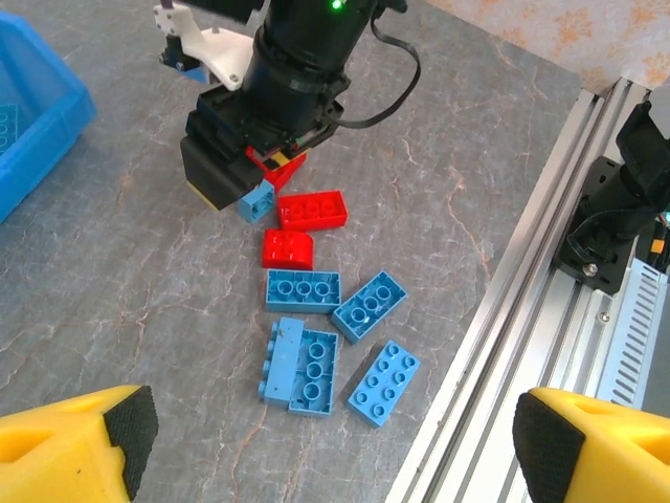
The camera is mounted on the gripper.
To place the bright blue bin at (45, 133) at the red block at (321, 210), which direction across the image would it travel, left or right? right
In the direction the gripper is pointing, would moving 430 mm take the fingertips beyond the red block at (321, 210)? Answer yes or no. yes
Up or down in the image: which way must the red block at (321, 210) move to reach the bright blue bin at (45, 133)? up
